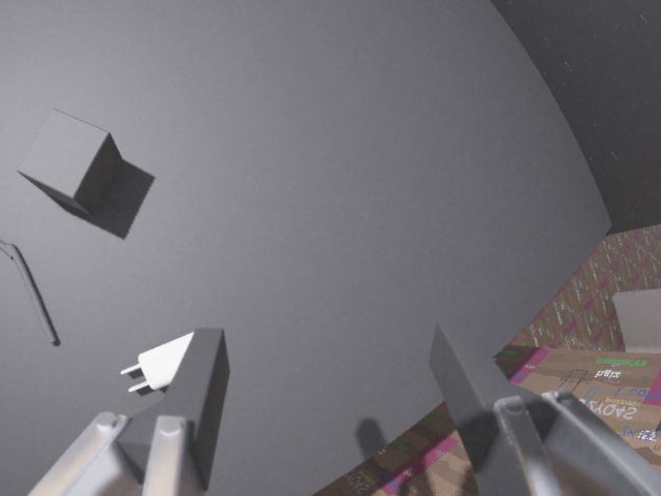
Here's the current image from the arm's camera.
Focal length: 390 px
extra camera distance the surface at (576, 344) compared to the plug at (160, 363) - 1387 mm
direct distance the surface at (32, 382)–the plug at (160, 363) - 102 mm
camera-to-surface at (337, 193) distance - 294 mm
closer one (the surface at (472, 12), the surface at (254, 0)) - the surface at (254, 0)
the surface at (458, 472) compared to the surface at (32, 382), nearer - the surface at (32, 382)
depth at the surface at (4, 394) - 190 mm
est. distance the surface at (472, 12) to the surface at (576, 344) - 1768 mm
